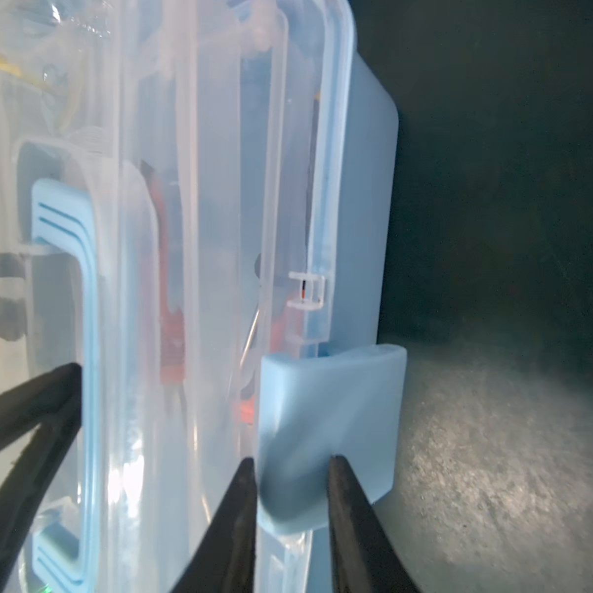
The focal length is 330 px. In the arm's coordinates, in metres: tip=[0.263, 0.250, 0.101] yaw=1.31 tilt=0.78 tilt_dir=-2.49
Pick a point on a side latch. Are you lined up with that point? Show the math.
Side latch: pixel (336, 405)
Where the gripper would land if lowered straight down: (280, 482)
Gap right in the image ≈ 0.012 m
Gap up in the image ≈ 0.021 m
Image right, in the arm's axes = (cos(yaw), sin(yaw)) = (cos(1.31), sin(1.31)) = (0.258, 0.966)
Image up, in the arm's axes = (-sin(yaw), cos(yaw)) = (-0.966, 0.258)
Move = gap right · image right + gap up · image up = 0.012 · (0.258, 0.966) + 0.021 · (-0.966, 0.258) = (-0.017, 0.017) m
Goal = tip + move = (0.263, 0.250) + (-0.017, 0.017) = (0.246, 0.267) m
Length of the move = √((-0.017)² + 0.017²) = 0.024 m
Lined up (within 0.02 m)? 0.024 ≥ 0.02, so no
